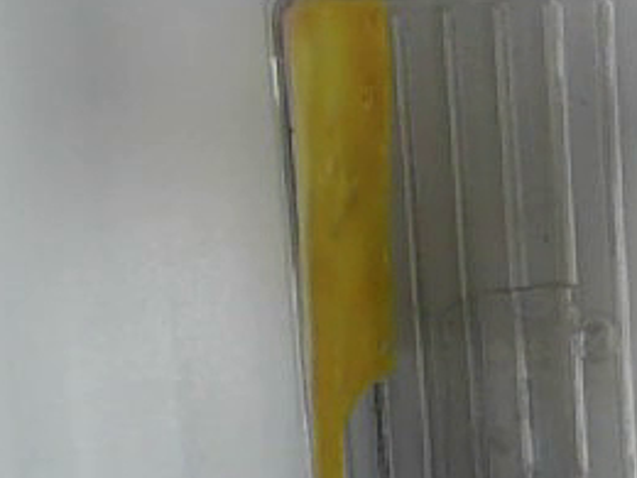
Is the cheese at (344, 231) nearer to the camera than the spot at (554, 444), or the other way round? The cheese at (344, 231)
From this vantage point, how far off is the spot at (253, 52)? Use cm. ~26.2 centimetres
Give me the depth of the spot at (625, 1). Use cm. ~26.4 centimetres
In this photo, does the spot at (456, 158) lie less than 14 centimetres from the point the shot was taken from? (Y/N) N
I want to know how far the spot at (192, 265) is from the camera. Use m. ~0.270 metres
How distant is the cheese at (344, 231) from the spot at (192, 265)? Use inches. ~1.7 inches
